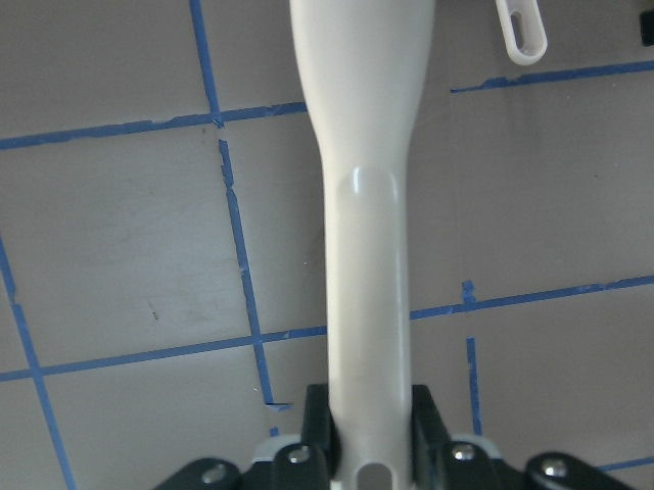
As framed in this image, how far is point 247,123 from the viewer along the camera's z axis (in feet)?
1.583

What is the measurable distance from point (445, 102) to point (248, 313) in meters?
0.309

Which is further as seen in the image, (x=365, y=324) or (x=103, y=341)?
(x=103, y=341)

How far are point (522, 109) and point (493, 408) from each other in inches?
13.80

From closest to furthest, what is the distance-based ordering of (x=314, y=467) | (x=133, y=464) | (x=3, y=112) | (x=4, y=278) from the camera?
1. (x=314, y=467)
2. (x=3, y=112)
3. (x=4, y=278)
4. (x=133, y=464)

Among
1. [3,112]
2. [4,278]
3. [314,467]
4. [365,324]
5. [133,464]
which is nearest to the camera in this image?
[314,467]

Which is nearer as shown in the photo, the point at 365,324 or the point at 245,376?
the point at 365,324

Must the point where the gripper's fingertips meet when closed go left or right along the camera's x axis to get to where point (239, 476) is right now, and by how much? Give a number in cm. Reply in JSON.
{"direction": "left", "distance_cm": 3.3}

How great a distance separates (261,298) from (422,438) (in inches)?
16.23

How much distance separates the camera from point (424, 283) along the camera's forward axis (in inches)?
21.00

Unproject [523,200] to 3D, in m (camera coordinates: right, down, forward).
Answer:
(0.211, -0.051, 0.516)

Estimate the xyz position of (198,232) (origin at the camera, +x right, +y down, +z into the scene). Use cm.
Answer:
(-14.0, -1.6, 50.6)

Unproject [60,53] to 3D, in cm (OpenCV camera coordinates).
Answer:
(-26.1, -18.8, 45.7)

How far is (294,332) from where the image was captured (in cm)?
53.9

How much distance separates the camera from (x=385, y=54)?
0.131 meters

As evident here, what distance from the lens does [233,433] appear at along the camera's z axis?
0.565 metres

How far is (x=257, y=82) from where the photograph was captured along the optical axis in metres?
0.474

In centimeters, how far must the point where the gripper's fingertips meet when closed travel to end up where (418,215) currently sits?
37.6

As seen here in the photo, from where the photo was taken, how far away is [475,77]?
48.4 centimetres

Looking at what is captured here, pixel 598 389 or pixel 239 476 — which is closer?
pixel 239 476

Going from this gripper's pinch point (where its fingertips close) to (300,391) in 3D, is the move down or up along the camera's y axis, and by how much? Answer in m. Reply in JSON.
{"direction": "down", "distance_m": 0.113}

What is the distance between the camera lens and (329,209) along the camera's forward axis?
0.461ft

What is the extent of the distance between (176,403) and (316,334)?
0.183 metres

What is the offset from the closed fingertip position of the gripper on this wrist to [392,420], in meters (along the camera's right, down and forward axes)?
(0.006, -0.008, -0.025)

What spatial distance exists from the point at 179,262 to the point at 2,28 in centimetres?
27.9

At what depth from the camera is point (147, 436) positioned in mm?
560

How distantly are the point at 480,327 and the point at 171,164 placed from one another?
387 mm
